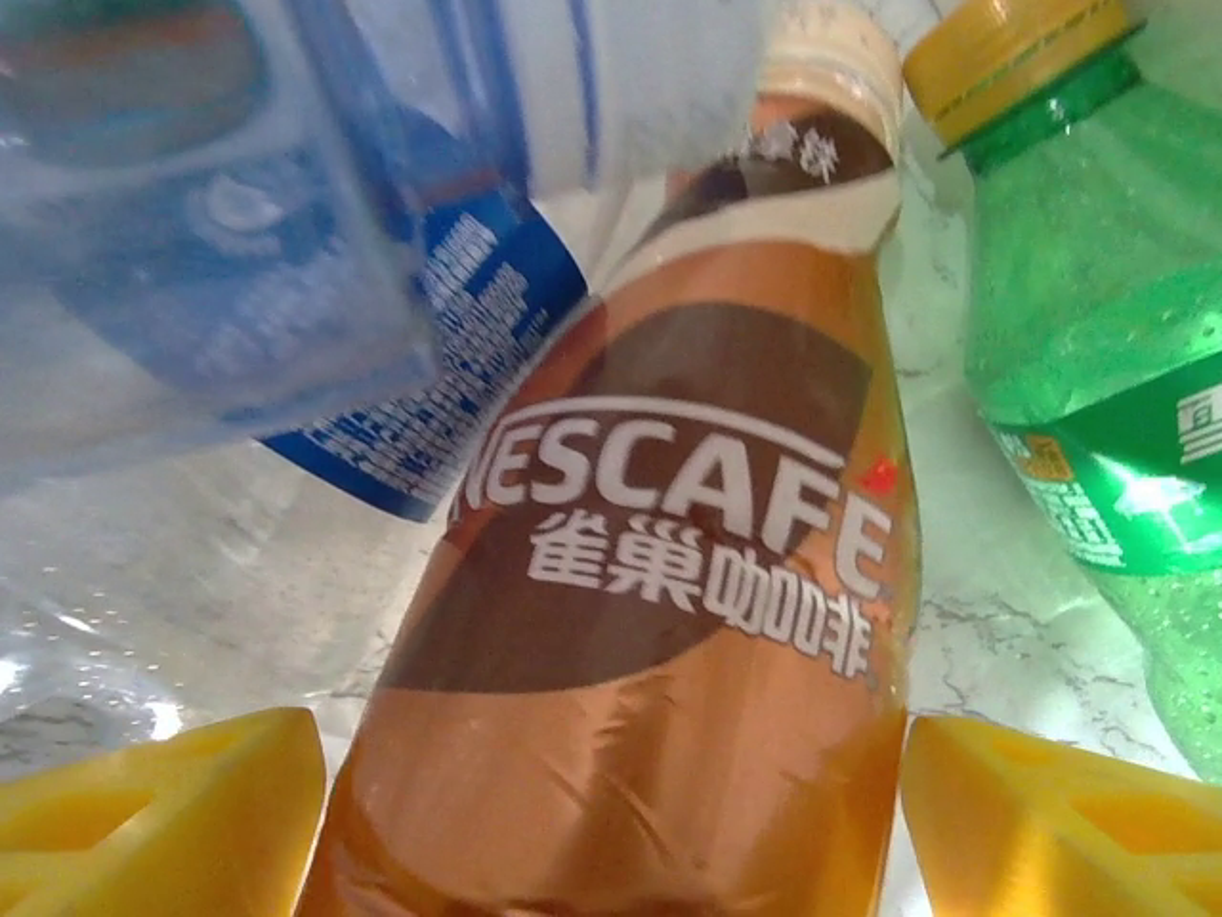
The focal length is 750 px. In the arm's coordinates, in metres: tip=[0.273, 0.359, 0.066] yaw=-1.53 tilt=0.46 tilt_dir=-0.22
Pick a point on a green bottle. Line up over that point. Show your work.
Green bottle: at (1096, 163)
Spot straight below the gripper: (615, 754)
Gap right in the image ≈ 0.074 m
Gap up in the image ≈ 0.083 m
Image right, in the arm's axes = (cos(yaw), sin(yaw)) = (cos(-1.53), sin(-1.53)) = (0.041, -0.999)
Image up, in the arm's axes = (-sin(yaw), cos(yaw)) = (0.999, 0.041)
Move = gap right × image right + gap up × image up = 0.074 × (0.041, -0.999) + 0.083 × (0.999, 0.041) = (0.086, -0.071) m
New position = tip + move = (0.273, 0.359) + (0.086, -0.071) = (0.359, 0.288) m
Length of the move = √(0.086² + (-0.071)²) = 0.112 m
Already lined up (within 0.02 m)? 0.112 ≥ 0.02, so no
